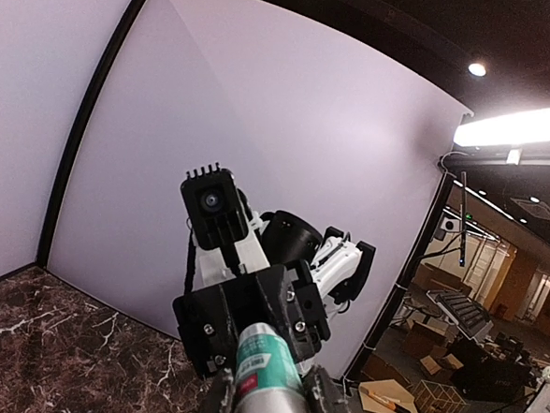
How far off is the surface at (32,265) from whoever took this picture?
76.3cm or so.
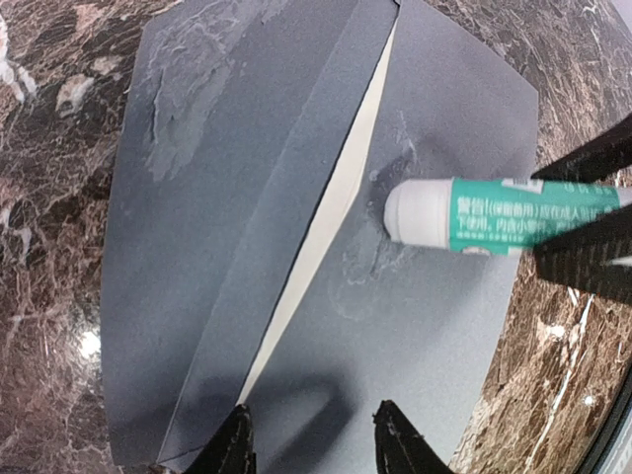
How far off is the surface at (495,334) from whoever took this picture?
12.5cm or so.
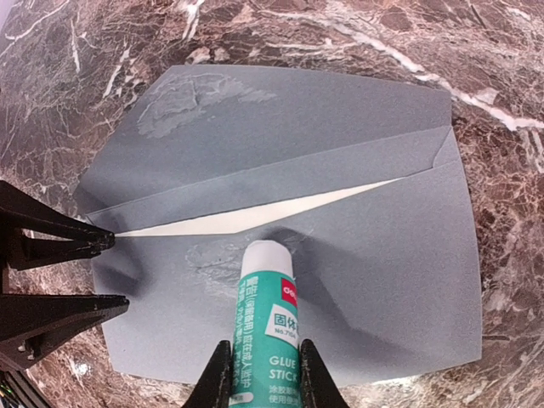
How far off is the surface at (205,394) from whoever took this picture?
6.2cm or so.
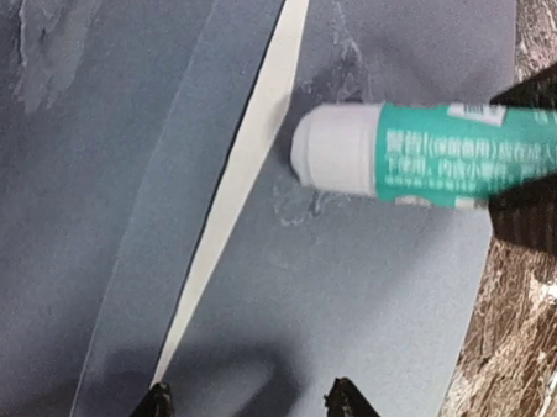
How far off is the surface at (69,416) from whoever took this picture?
8.9cm or so.
